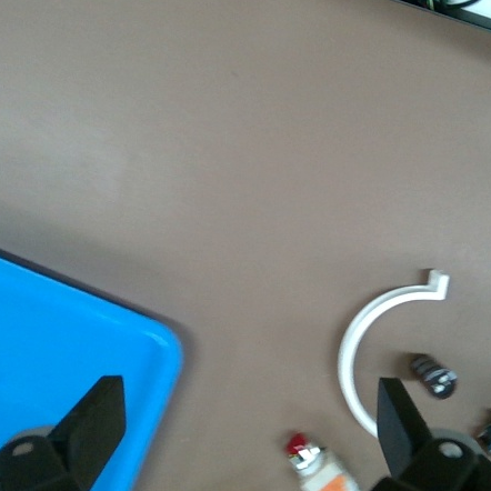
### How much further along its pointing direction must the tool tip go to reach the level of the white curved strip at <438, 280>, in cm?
It's 25.7cm.

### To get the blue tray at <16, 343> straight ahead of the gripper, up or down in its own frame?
It's down.

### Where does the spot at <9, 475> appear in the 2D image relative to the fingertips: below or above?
The spot at <9, 475> appears below the fingertips in the 2D image.

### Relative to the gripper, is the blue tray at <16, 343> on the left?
yes

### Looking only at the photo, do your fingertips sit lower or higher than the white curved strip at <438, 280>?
In the photo, the fingertips appear lower than the white curved strip at <438, 280>.

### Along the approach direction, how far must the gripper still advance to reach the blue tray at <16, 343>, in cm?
26.0cm ahead.

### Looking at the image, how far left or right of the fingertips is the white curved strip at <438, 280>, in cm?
I'd say 16.7cm to the right.

